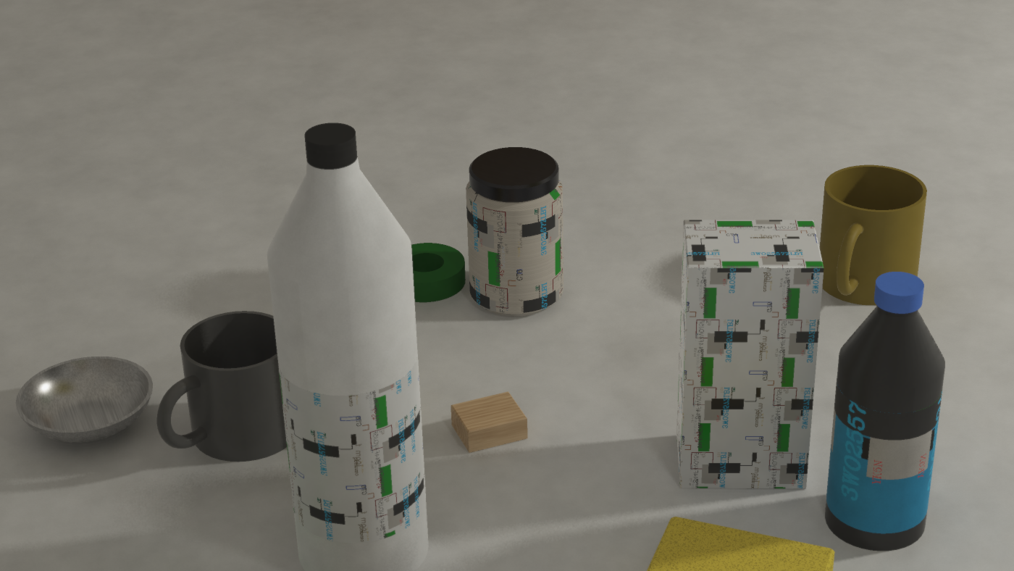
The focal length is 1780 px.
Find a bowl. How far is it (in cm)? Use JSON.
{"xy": [85, 398], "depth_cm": 136.2}
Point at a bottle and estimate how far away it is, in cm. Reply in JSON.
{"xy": [348, 367], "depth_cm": 108.1}
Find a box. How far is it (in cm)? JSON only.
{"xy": [747, 352], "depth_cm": 119.5}
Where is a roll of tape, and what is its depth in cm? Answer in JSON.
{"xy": [437, 272], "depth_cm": 148.4}
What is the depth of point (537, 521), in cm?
122.8
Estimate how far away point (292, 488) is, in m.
1.165
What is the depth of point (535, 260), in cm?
142.8
